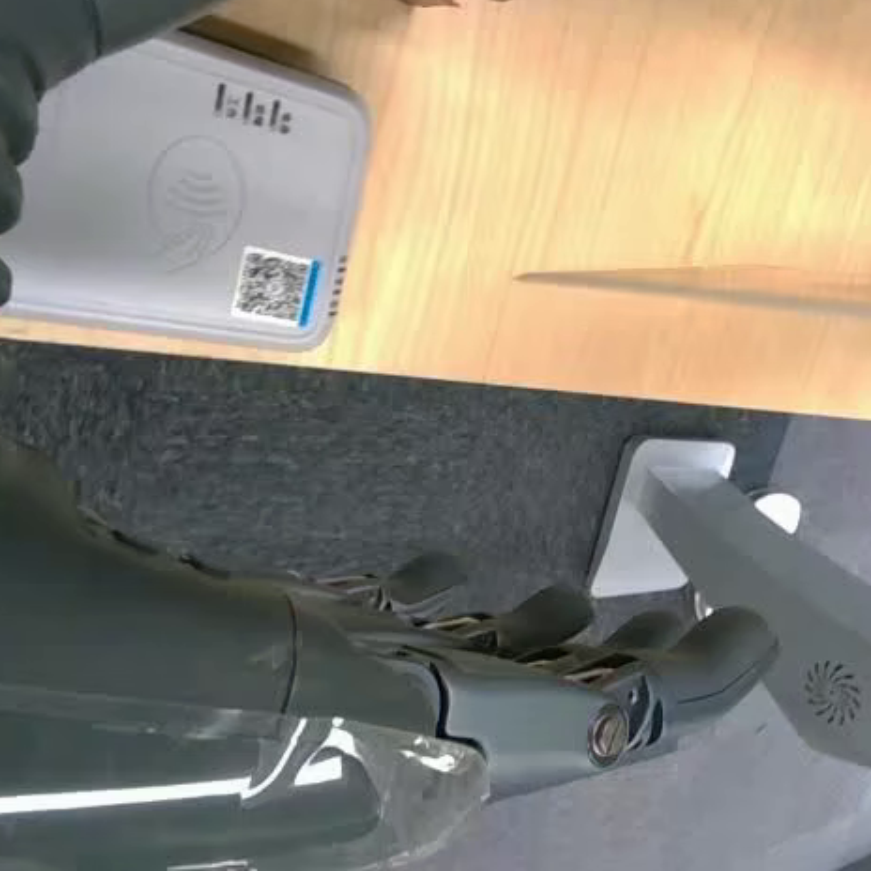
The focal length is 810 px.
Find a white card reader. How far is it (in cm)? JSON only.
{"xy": [184, 186], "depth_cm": 23.0}
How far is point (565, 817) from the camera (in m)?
1.67
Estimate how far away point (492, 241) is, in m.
0.32
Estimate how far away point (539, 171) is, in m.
0.33
